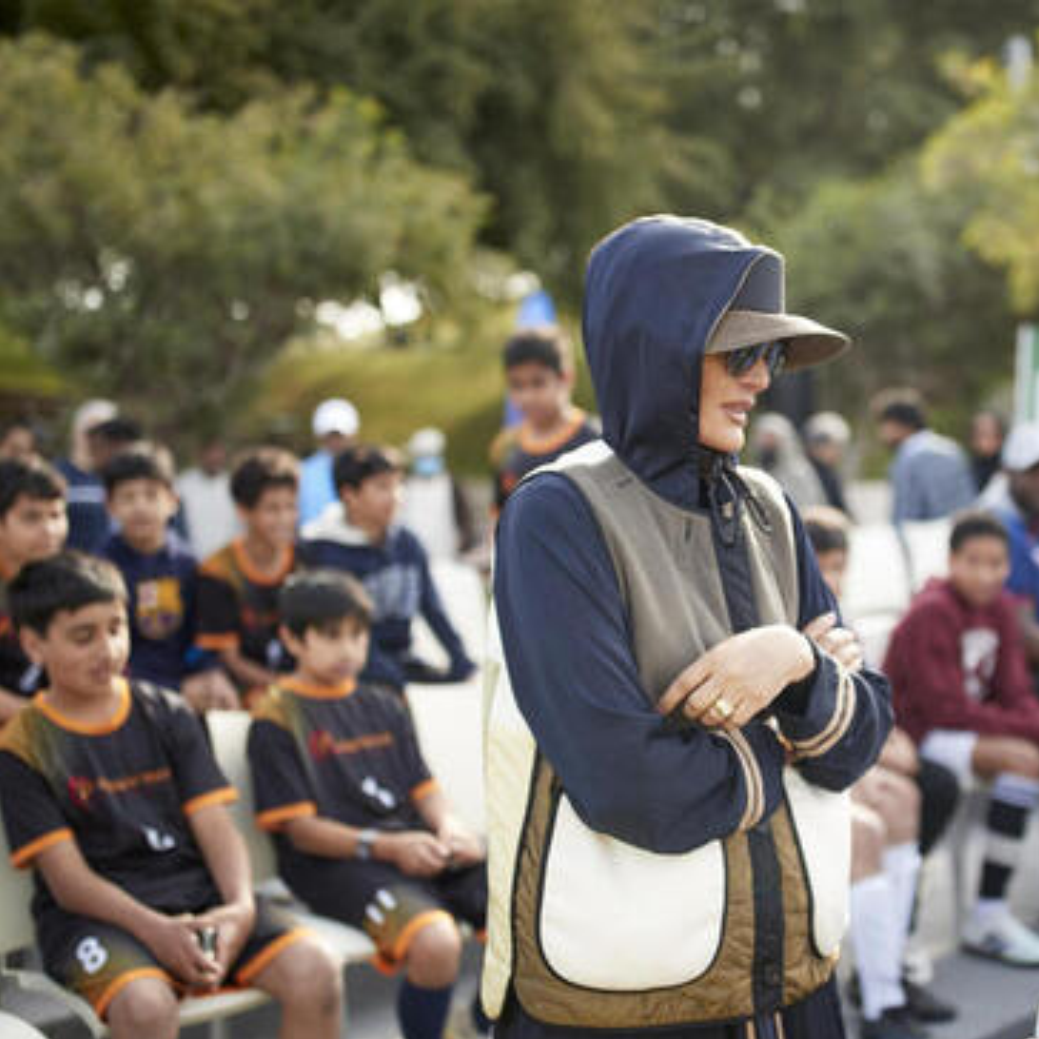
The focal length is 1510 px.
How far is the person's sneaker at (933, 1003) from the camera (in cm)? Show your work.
Edge pixels: (903, 983), (955, 1019)
Real size across the view ≈ 18.9 cm
Size in the image = √((955 − 903)² + (1019 − 983)²) = 63 px
Distance from the camera = focal length × real size / size in the image = 1510 × 18.9 / 63 = 453.0 cm
